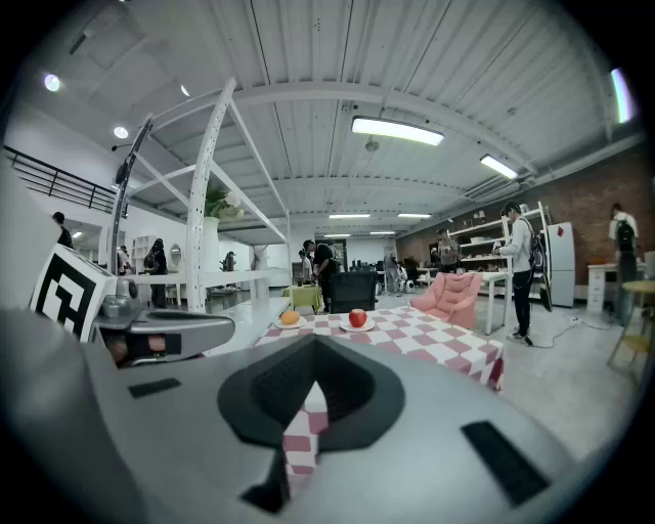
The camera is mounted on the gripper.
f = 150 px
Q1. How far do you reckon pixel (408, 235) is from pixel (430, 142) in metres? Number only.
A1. 4.36

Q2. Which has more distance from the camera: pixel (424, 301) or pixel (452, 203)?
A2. pixel (452, 203)

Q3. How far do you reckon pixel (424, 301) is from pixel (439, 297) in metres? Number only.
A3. 0.26

